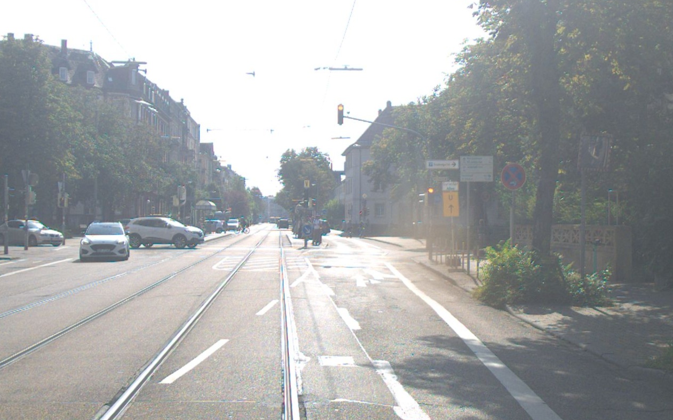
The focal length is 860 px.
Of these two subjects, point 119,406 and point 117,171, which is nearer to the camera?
point 119,406

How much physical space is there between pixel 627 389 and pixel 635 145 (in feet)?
48.5

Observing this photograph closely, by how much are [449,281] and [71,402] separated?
63.4 feet

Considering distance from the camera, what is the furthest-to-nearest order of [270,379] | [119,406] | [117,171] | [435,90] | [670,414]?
1. [117,171]
2. [435,90]
3. [270,379]
4. [670,414]
5. [119,406]

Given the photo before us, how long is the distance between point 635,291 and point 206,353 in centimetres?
1241

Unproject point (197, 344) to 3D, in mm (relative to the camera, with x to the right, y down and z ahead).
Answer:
(-1738, 1609, 10761)

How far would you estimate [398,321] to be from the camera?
13.7 meters

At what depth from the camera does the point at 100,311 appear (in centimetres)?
1463

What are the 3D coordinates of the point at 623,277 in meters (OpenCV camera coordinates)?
(7.60, 1.71, 22.85)

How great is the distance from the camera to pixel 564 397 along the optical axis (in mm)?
7991

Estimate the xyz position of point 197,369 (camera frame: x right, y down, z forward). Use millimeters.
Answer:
(-1413, 1547, 8713)

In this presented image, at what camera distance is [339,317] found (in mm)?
13805

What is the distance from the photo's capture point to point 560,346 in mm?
11629

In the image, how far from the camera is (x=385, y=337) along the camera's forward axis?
11.8m

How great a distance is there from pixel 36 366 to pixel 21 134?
51.1 m

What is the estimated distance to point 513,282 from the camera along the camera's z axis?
17866 mm

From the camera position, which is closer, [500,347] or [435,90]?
[500,347]

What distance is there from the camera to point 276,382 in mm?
8116

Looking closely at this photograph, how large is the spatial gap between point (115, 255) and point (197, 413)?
90.7 ft

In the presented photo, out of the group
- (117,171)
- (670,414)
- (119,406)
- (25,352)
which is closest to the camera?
(119,406)

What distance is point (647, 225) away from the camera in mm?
19823

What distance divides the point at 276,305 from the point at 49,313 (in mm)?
3895
